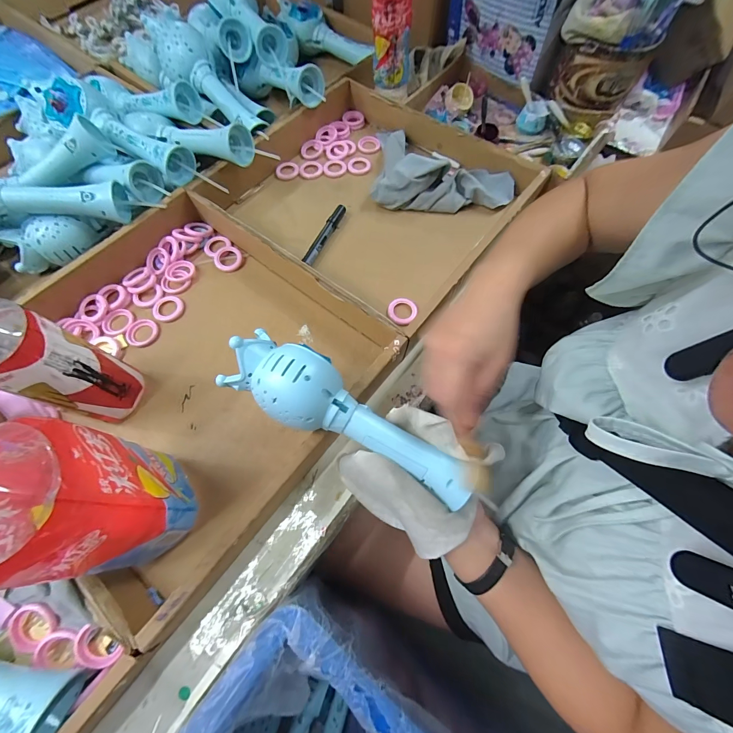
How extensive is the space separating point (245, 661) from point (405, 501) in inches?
7.00

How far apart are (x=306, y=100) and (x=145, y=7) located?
0.537 metres

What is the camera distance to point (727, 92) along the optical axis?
1.533 ft

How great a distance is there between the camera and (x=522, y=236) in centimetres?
31.4

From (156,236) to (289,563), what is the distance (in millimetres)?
440

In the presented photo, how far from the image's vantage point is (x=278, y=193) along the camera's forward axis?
51.2 centimetres

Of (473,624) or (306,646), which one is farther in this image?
(473,624)

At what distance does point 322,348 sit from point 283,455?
0.440 feet

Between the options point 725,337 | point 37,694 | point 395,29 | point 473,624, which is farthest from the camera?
point 395,29

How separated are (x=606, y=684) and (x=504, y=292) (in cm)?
30.8

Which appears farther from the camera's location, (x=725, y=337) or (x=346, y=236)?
(x=346, y=236)

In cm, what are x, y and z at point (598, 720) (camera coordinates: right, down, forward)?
(17.3, 26.4, 24.7)

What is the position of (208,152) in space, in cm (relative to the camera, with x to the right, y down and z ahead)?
(-22.1, -29.8, 46.1)

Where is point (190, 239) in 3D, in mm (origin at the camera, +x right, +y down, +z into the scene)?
(-241, -173, 451)

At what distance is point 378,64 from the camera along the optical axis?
1.727ft

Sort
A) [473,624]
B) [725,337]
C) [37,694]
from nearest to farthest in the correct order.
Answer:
[725,337], [37,694], [473,624]

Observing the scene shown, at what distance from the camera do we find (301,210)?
0.493 m

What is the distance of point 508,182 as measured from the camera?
49.7 cm

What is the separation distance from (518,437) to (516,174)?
0.386 meters

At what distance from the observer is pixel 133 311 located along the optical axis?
16.80 inches

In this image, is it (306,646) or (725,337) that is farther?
(306,646)

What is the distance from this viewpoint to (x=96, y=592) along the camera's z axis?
26.5 cm

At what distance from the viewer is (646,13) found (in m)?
0.445
